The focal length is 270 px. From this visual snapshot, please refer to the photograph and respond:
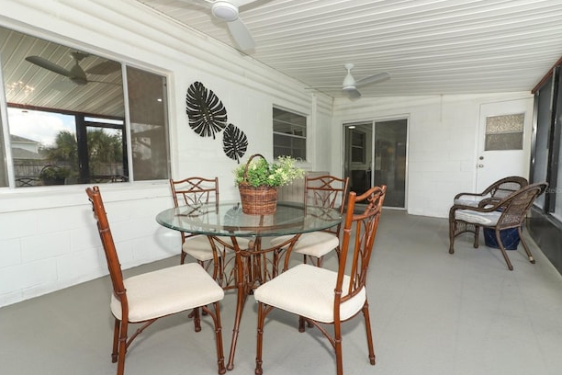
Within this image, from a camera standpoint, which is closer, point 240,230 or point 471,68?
point 240,230

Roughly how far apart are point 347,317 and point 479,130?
17.9 ft

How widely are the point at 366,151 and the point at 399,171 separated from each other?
92 cm

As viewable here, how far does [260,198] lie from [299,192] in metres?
3.15

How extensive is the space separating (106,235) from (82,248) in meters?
1.83

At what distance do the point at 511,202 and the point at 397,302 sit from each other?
1.80 metres

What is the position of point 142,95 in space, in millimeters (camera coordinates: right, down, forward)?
(-1571, -1048, 3126)

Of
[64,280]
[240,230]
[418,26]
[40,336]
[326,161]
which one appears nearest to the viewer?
[240,230]

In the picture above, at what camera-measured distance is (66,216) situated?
8.17 ft

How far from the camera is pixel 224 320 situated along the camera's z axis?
1969mm

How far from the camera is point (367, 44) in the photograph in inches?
136

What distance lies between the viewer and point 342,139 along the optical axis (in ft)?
22.5

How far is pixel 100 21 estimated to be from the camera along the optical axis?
260 centimetres

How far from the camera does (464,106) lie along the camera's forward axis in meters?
5.28

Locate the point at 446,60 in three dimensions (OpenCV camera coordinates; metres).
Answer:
(2.31, -1.77, 3.79)

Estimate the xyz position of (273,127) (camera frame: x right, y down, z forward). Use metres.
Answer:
(-0.14, -1.10, 4.99)

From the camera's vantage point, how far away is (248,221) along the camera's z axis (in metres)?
1.74

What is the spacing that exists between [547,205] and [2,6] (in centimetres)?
595

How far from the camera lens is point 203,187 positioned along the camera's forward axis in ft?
12.1

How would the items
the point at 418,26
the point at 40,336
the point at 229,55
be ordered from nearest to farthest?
the point at 40,336, the point at 418,26, the point at 229,55

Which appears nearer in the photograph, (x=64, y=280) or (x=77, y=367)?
(x=77, y=367)

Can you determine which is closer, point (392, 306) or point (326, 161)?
point (392, 306)

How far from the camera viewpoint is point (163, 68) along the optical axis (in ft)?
10.3
